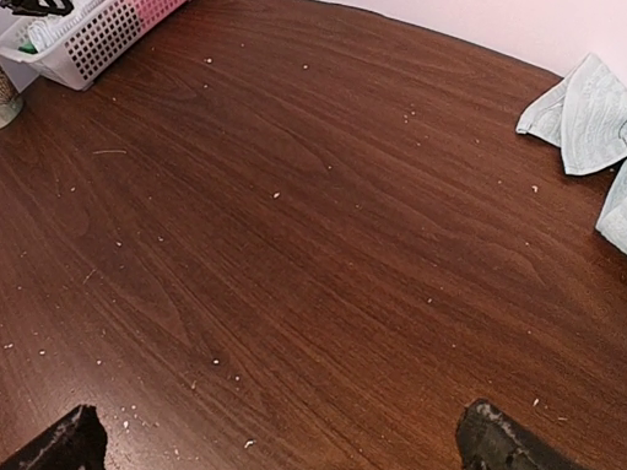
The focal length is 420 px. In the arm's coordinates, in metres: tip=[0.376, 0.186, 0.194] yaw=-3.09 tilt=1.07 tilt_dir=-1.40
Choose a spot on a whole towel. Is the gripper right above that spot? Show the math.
Whole towel: pixel (587, 115)
Going straight down, the gripper lands at: (346, 458)
Gap right in the image ≈ 0.250 m
Gap up in the image ≈ 0.227 m
Image right, in the arm's axes = (cos(yaw), sin(yaw)) = (cos(-3.09), sin(-3.09)) = (-0.999, -0.052)
Image up, in the arm's axes = (-sin(yaw), cos(yaw)) = (0.052, -0.999)
Move = gap right × image right + gap up × image up = 0.250 × (-0.999, -0.052) + 0.227 × (0.052, -0.999) = (-0.238, -0.240) m
Target = tip + move = (0.376, 0.186) + (-0.238, -0.240) = (0.138, -0.054) m
Distance to move = √((-0.238)² + (-0.240)²) = 0.338 m
Lined up (within 0.02 m)? 0.338 ≥ 0.02, so no
